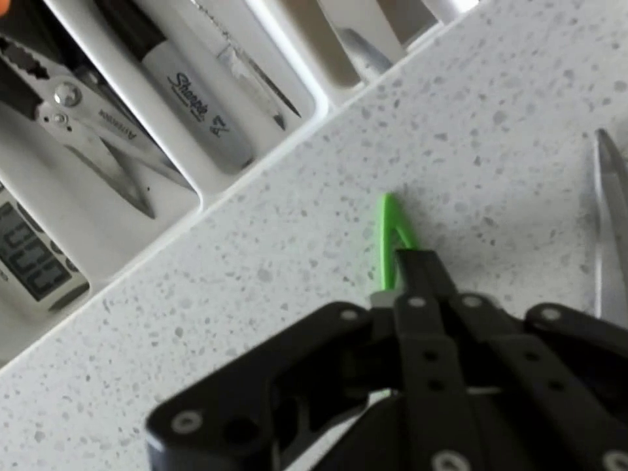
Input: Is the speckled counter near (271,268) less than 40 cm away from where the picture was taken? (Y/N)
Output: Y
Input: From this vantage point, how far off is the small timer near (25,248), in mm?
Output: 336 mm.
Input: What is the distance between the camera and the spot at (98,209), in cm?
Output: Close to 33.3 cm.
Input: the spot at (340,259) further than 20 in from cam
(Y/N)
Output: N
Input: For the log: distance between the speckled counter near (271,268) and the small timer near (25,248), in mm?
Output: approx 241 mm
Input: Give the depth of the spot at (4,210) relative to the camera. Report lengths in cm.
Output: It's 32.9 cm away.
